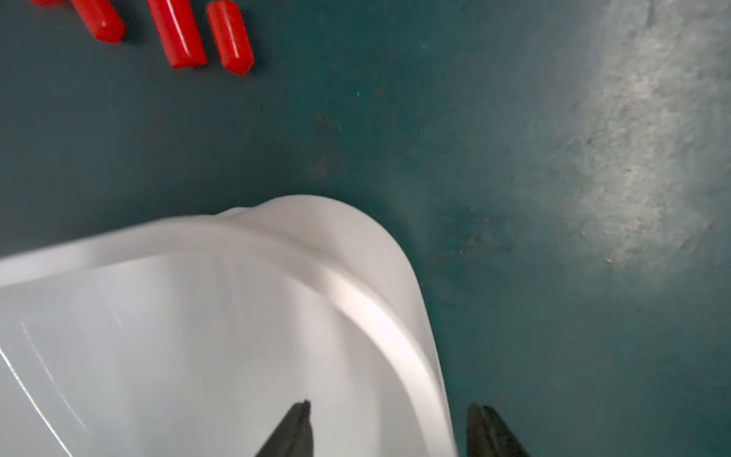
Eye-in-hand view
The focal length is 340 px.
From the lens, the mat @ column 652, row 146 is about 4.0 inches away.
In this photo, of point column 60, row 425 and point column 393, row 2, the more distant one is point column 60, row 425.
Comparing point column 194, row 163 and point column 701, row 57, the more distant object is point column 194, row 163.
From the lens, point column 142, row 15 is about 4.9 inches away.
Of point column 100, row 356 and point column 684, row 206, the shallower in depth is point column 684, row 206.
